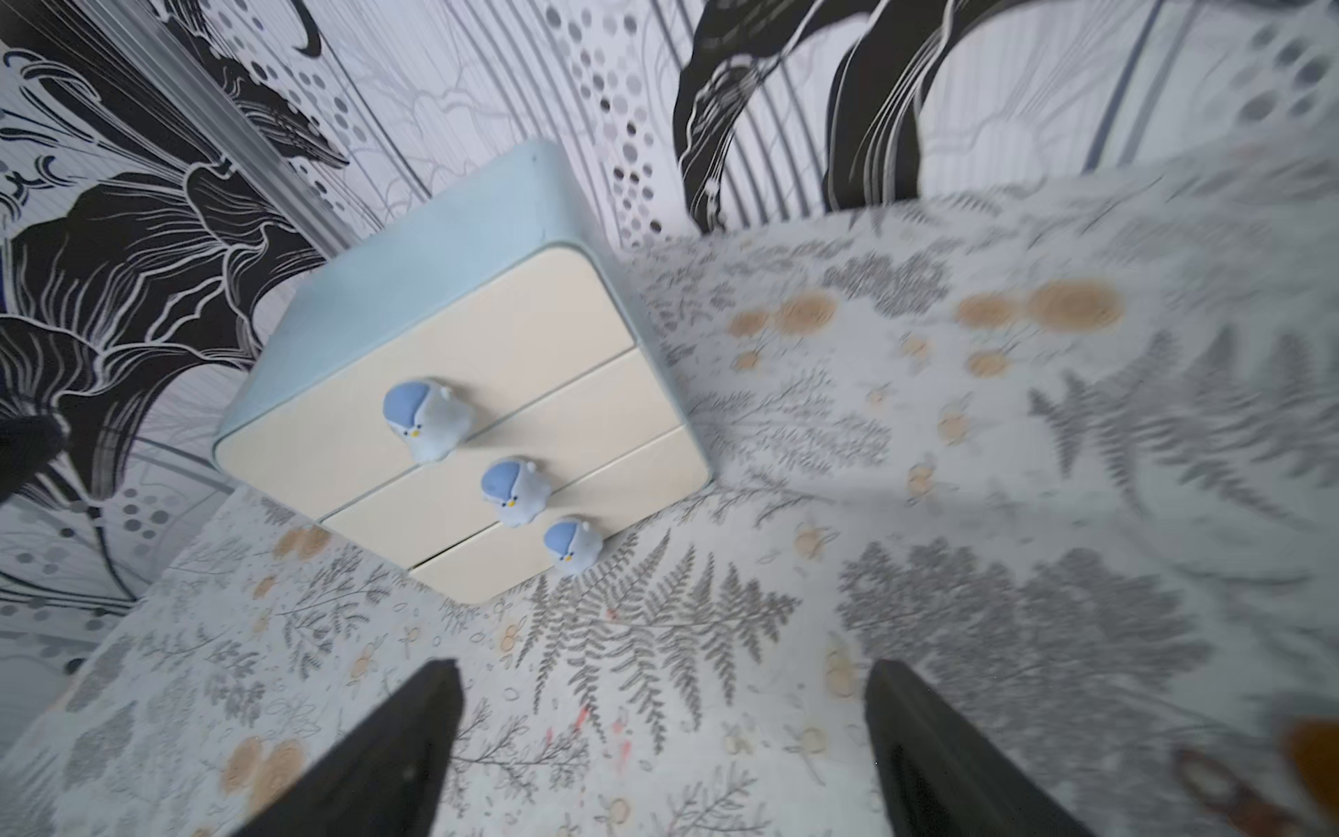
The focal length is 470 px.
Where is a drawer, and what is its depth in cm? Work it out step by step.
Pixel: (657, 475)
Endpoints: (437, 590), (699, 452)
Size in the image = sqrt((699 - 437)**2 + (590 - 452)**2) = 296 px
Real size ~ 17.1 cm
Distance from the camera = focal length * real size / size in the image = 470 * 17.1 / 296 = 27.2 cm
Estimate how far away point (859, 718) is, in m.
0.19
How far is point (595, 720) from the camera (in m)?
0.23
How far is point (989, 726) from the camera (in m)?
0.17
